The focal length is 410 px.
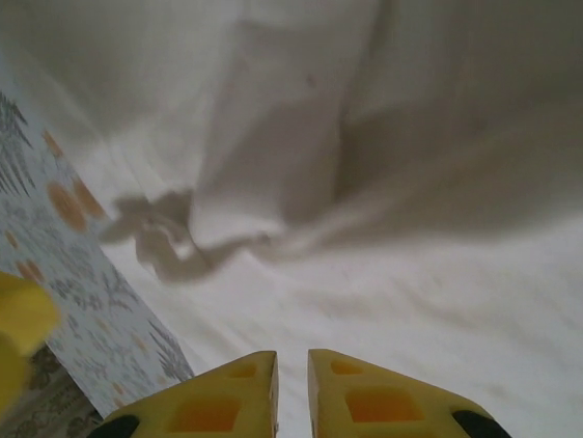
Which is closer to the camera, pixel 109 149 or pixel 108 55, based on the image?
pixel 108 55

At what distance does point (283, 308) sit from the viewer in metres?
0.19

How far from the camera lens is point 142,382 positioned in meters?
0.40

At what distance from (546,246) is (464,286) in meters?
0.03

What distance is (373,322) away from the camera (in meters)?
0.17

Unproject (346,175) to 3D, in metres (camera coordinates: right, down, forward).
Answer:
(0.018, -0.014, 0.130)

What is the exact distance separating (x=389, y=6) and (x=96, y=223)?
234 millimetres

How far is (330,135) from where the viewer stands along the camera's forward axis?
130mm

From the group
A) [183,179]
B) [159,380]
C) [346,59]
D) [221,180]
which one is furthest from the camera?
[159,380]

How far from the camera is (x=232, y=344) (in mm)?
241

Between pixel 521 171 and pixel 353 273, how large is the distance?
66 millimetres

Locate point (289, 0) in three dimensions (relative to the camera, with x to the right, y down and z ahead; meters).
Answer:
(0.000, -0.063, 0.116)

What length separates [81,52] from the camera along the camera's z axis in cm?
18.4

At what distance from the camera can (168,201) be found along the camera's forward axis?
0.672ft

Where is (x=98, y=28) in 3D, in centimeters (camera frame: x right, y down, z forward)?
(-8.2, -8.1, 16.9)

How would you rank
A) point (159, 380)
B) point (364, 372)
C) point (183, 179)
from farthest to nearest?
point (159, 380) → point (183, 179) → point (364, 372)

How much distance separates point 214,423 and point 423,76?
9.5 cm

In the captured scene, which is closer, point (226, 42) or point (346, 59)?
point (346, 59)

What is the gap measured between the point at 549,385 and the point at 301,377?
0.395 feet

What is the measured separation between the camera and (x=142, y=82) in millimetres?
171

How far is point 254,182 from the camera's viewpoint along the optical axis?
5.75 inches

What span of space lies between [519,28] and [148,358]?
1.152 feet

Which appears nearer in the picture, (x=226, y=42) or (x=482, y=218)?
(x=482, y=218)
